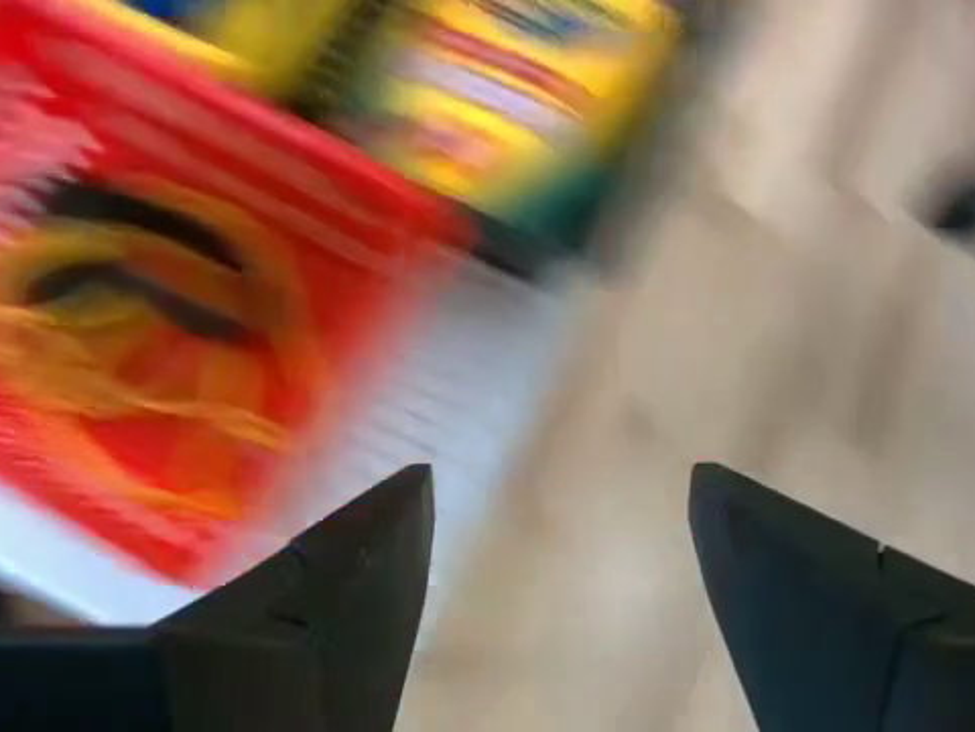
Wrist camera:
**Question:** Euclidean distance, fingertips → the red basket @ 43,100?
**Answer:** 0.199m

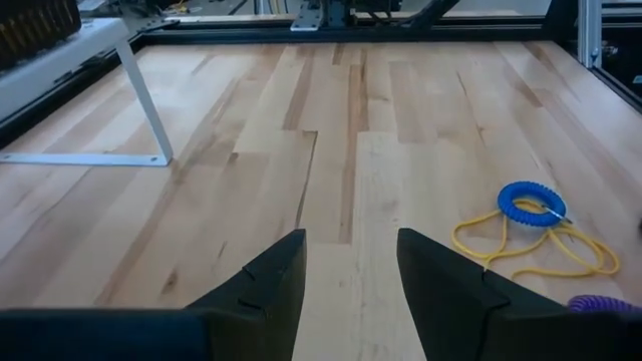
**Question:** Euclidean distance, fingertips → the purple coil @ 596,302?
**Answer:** 0.189m

